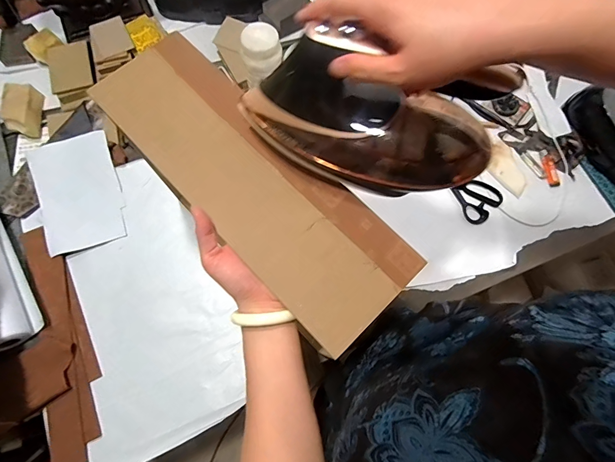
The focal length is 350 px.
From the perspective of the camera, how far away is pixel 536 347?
0.224 metres

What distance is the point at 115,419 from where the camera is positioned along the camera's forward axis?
2.055 ft

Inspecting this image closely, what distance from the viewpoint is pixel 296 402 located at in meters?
0.342

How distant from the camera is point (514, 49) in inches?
9.13

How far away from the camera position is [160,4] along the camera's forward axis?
873 millimetres

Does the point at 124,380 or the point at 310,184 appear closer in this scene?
the point at 310,184

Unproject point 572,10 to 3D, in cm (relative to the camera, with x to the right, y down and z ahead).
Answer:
(16.6, -13.8, 22.3)

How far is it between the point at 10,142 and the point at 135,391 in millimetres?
614

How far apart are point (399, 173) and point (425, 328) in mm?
187

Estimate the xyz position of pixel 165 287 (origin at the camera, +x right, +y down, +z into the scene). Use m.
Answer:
(-0.279, 0.111, 0.699)

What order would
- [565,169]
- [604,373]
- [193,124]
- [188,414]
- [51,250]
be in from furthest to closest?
1. [565,169]
2. [51,250]
3. [188,414]
4. [193,124]
5. [604,373]

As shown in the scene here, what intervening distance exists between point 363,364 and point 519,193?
1.914ft

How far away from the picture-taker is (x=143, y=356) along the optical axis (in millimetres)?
658

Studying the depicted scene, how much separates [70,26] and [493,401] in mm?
1054

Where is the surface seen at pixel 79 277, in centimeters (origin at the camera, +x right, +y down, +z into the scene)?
(-44.6, 9.2, 69.3)

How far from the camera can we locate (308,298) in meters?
0.363

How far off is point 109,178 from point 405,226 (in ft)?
2.081

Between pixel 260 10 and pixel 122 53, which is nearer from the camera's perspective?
pixel 122 53

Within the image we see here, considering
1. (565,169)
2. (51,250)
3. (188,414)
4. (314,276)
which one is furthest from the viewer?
(565,169)

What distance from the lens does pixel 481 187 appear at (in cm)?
76.5

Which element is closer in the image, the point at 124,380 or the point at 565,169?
the point at 124,380

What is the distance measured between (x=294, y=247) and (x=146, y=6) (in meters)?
0.854

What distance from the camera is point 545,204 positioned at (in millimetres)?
762
